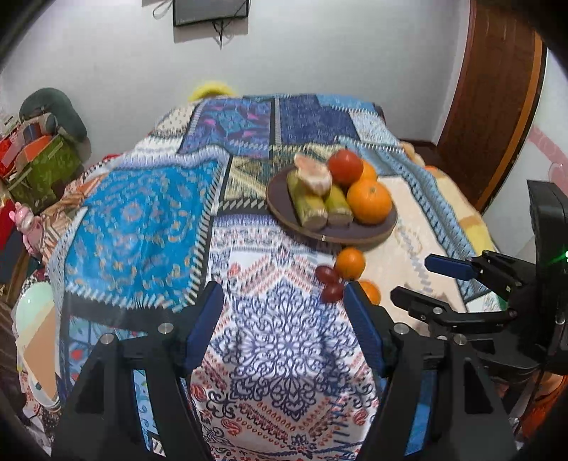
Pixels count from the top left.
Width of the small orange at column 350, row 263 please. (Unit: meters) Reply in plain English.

Just about 0.033 meters.

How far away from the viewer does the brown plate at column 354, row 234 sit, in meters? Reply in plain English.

Looks like 0.266 meters.

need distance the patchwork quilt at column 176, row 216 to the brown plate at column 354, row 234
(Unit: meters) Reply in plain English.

I get 0.237 meters.

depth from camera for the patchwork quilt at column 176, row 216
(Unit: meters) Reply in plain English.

0.274 meters.

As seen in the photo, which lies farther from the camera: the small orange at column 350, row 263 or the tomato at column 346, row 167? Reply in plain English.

My answer is the tomato.

